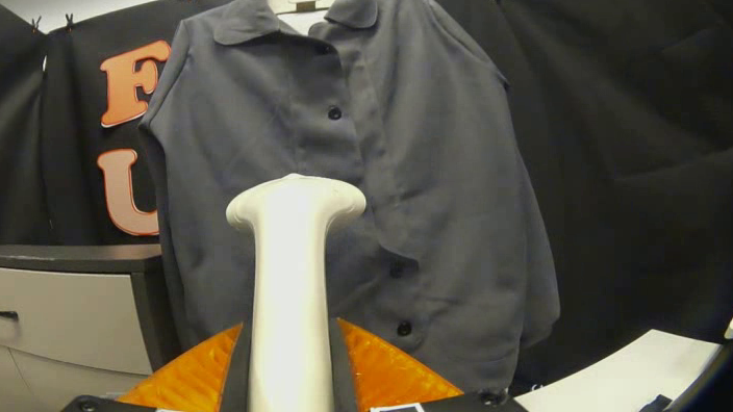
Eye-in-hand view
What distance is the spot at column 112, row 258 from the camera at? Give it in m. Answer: ~0.319 metres.
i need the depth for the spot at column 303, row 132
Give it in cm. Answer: ~38.0 centimetres.
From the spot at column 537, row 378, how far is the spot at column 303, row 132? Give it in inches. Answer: ~59.4 inches.
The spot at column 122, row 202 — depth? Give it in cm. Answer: ~94.2 centimetres.
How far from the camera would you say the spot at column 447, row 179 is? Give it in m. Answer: ~0.395 metres.
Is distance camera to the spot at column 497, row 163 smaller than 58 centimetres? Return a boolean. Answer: True
